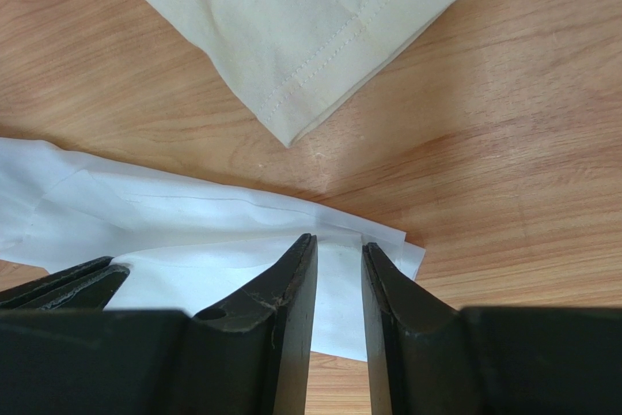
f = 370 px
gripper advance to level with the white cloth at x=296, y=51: 4 cm
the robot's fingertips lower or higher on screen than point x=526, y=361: higher
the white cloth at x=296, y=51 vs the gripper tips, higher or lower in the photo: higher
